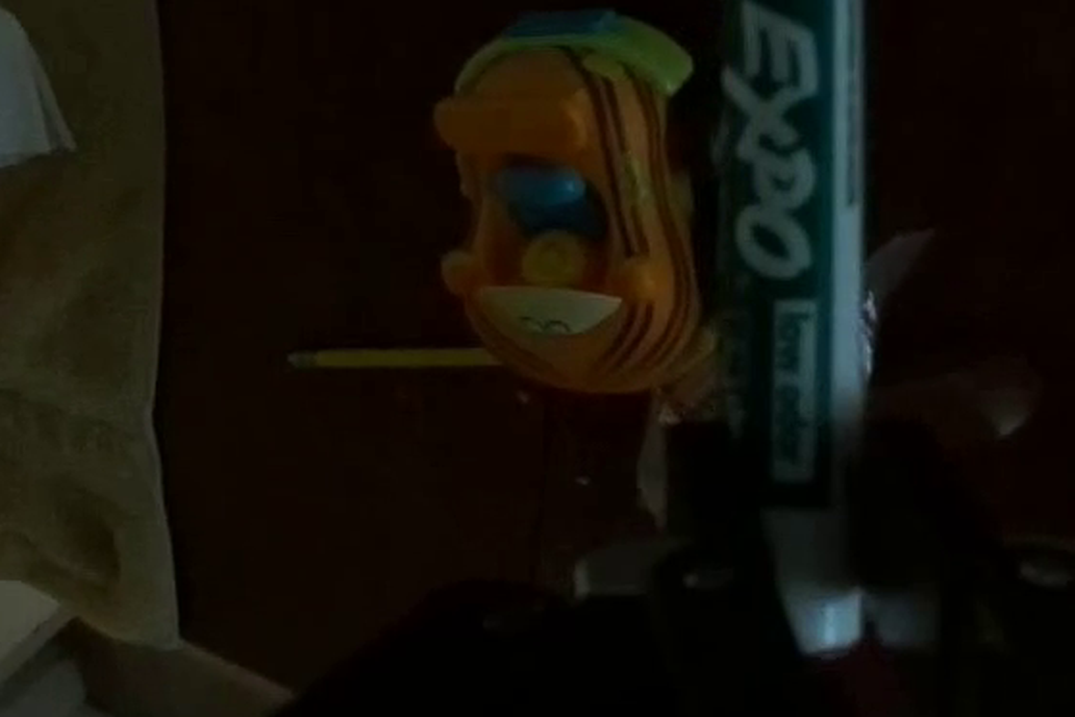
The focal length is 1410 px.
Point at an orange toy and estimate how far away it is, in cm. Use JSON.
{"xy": [574, 277], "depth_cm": 41.2}
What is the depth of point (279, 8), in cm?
48.6
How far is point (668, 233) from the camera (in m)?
0.413
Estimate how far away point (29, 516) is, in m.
0.668
